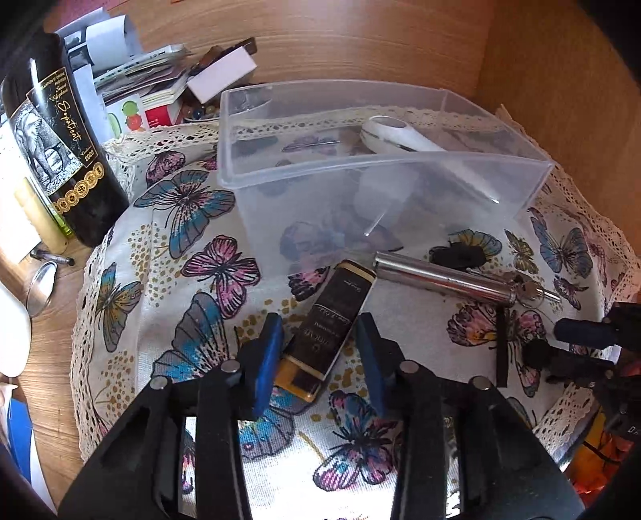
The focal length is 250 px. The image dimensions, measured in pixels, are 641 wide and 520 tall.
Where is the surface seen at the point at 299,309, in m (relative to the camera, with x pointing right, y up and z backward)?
(-0.011, -0.027, -0.129)

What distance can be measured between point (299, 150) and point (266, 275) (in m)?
0.148

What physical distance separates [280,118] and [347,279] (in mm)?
198

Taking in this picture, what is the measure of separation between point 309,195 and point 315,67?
0.974 feet

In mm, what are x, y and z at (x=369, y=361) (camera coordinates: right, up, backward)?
(19, -40, -90)

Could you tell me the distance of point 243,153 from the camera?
22.1cm

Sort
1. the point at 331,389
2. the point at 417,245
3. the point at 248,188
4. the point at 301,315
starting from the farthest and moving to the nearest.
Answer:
1. the point at 417,245
2. the point at 301,315
3. the point at 331,389
4. the point at 248,188

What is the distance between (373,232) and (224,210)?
0.106m

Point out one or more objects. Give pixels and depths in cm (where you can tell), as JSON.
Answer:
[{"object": "butterfly tablecloth", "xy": [188, 256], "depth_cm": 14.5}, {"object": "clear plastic bin", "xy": [361, 168]}]

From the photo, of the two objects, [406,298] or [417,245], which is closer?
[406,298]

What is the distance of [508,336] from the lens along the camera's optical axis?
11.9 centimetres

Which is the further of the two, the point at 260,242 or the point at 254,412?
the point at 260,242

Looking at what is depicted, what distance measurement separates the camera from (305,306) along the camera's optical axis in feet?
0.426

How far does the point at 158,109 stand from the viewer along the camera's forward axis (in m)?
0.163

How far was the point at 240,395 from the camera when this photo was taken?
2.65 inches

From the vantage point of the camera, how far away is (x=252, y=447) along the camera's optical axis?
0.085 metres

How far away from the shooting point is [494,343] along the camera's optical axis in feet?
0.386

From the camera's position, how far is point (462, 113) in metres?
0.210
